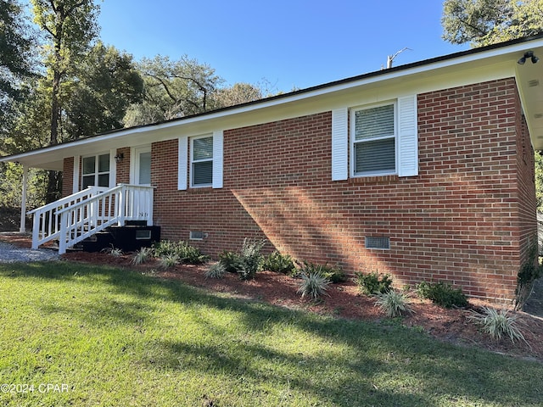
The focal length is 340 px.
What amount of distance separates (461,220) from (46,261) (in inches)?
298

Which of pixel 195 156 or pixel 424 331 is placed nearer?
pixel 424 331

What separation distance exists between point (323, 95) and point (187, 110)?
1027 inches

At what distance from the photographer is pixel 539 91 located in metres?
6.00

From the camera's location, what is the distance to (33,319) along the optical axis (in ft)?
12.1

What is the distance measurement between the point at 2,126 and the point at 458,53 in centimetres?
2165

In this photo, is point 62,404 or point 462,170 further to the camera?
point 462,170

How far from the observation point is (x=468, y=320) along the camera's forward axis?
403 cm

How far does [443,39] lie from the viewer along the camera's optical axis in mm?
23875

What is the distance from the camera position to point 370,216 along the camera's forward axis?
5938mm

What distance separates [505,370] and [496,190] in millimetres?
2838

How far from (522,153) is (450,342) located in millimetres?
3929

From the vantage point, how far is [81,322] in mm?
3660

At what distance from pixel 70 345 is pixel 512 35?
73.1 ft

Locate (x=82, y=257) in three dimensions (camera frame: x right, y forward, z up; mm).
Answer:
(-4054, 7293, -1157)

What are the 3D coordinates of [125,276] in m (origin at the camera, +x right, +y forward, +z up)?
(-2.47, 5.74, -1.24)

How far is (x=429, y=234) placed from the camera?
5.37 metres

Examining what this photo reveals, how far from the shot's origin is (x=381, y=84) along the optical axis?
5652 millimetres

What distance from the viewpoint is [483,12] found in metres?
21.2

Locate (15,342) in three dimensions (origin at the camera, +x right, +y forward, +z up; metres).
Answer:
(-2.36, 3.13, -1.28)

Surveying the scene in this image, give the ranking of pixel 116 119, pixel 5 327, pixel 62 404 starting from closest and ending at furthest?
pixel 62 404, pixel 5 327, pixel 116 119

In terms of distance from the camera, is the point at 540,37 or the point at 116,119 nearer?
the point at 540,37

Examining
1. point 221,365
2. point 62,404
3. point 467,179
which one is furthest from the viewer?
point 467,179
